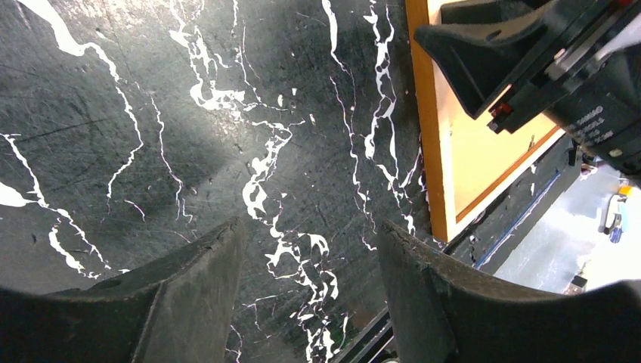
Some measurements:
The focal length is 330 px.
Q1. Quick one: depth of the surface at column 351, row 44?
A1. 229 millimeters.

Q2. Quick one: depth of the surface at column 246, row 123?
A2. 200 millimeters.

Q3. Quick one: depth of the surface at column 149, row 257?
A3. 189 millimeters.

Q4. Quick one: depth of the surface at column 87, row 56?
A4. 146 millimeters.

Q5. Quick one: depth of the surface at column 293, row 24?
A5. 200 millimeters.

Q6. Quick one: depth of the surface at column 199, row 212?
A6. 199 millimeters.

